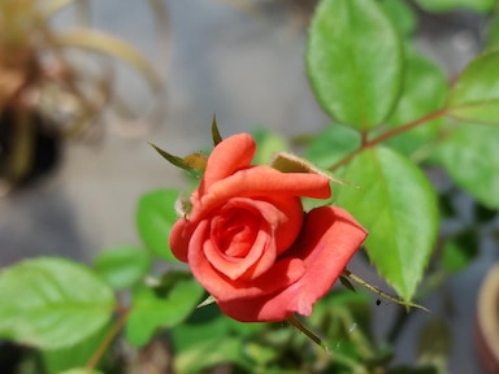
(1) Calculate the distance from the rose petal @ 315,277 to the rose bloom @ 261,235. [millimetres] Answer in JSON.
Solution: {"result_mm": 14}
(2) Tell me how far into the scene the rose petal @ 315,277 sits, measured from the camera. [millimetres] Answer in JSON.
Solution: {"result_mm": 226}
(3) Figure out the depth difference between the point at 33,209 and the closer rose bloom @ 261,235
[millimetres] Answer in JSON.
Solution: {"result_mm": 403}
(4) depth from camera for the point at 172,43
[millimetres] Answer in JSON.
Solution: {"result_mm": 707}
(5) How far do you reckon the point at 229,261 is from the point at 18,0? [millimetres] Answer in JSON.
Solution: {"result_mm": 405}
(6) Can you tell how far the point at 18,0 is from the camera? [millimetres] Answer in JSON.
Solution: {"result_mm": 587}
